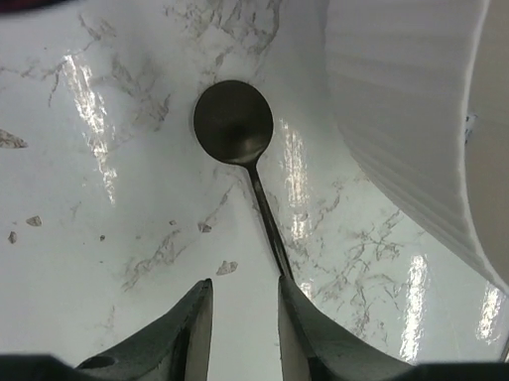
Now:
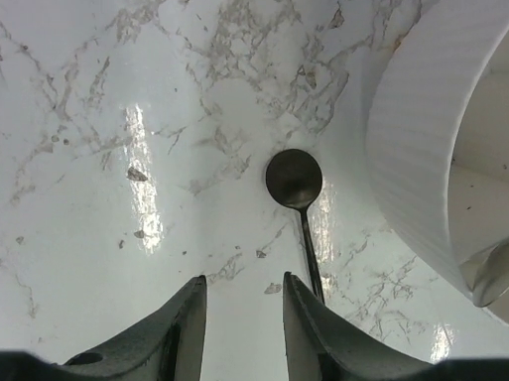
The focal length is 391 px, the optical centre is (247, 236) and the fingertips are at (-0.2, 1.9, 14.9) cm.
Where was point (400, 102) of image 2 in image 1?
out of view
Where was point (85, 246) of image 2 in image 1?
out of view
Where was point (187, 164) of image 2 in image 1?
[79, 116]
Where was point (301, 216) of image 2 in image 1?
[250, 173]
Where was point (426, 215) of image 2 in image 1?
[427, 173]
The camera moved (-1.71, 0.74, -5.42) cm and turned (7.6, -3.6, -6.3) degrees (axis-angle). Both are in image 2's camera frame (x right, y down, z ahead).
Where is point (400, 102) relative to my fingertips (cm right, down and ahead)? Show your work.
Match in image 1: out of view, so can't triangulate
Depth by eye ≈ 15.4 cm
Right of the camera = (x - centre x) * depth / focal length = (400 - 247) * 15.4 / 391 = 6.0 cm
Down from the camera = (y - centre y) * depth / focal length = (102 - 236) * 15.4 / 391 = -5.3 cm
From the fingertips = (right, down, depth) - fingertips = (6.0, -5.3, 15.4) - (-0.2, 1.9, 14.9) = (6.2, -7.2, 0.5) cm
Between the fingers? no
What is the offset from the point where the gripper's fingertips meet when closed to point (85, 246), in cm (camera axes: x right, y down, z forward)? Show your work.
Match in image 1: out of view, so can't triangulate
Depth by eye ≈ 21.9 cm
Right of the camera = (x - centre x) * depth / focal length = (85 - 247) * 21.9 / 391 = -9.1 cm
Down from the camera = (y - centre y) * depth / focal length = (246 - 236) * 21.9 / 391 = 0.6 cm
From the fingertips = (right, down, depth) - fingertips = (-9.1, 0.6, 21.9) - (-0.2, 1.9, 14.9) = (-8.9, -1.3, 7.0) cm
Between the fingers? no
